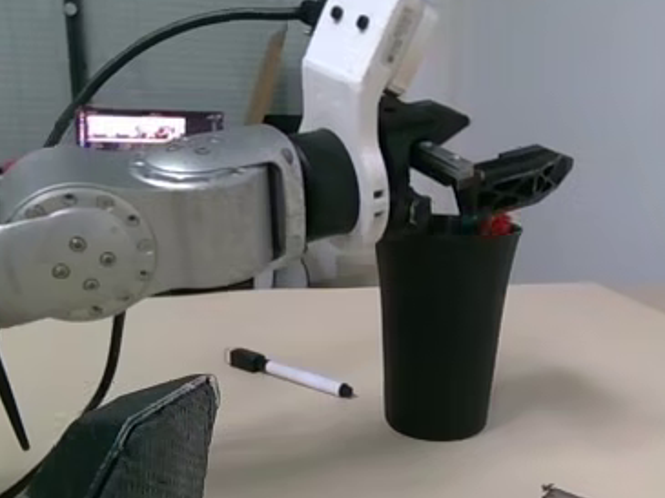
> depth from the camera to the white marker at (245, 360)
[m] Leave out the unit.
0.488
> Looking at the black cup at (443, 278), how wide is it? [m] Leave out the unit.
0.062
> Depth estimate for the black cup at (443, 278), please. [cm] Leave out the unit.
35.5
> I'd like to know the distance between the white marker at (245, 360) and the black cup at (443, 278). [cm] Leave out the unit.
18.7
